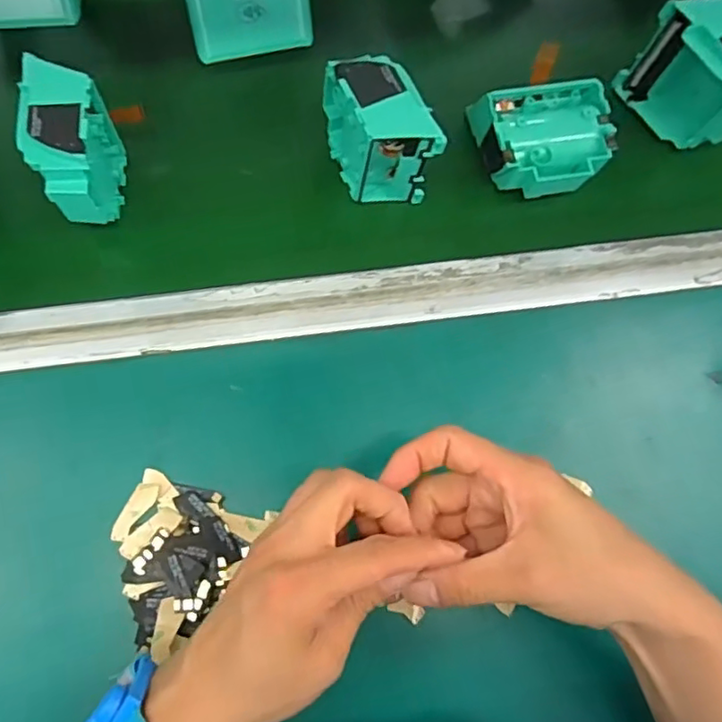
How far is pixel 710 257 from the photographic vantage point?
418mm

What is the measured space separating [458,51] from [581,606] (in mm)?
378

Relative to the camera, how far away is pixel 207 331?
1.229 ft

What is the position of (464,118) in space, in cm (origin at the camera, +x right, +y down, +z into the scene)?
(6.9, -16.7, 43.2)

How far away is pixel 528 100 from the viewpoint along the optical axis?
0.40m

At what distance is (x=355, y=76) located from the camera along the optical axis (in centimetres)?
34.8

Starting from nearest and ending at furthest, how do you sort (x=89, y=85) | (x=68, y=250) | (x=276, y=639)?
(x=276, y=639), (x=89, y=85), (x=68, y=250)

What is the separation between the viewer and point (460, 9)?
461mm

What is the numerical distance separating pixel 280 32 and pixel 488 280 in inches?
8.44

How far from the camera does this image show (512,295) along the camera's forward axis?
39.7 centimetres

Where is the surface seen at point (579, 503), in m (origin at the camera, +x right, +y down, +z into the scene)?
(0.094, 0.063, 0.274)

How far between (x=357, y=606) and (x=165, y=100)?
1.132 ft

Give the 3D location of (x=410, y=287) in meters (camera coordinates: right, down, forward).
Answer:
(0.029, -0.046, 0.391)

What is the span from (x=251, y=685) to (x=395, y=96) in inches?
12.05

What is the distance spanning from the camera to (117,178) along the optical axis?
38.6 cm

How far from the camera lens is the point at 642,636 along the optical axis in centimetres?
27.9

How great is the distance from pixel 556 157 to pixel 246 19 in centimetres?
21.7

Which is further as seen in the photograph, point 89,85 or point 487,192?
point 487,192

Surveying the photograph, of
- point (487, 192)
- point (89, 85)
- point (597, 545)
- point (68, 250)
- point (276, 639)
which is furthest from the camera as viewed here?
point (487, 192)

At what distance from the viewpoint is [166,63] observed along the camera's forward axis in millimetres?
411

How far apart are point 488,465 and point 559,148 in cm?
22.3

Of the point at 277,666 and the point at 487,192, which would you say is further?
the point at 487,192

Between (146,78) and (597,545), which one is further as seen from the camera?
(146,78)
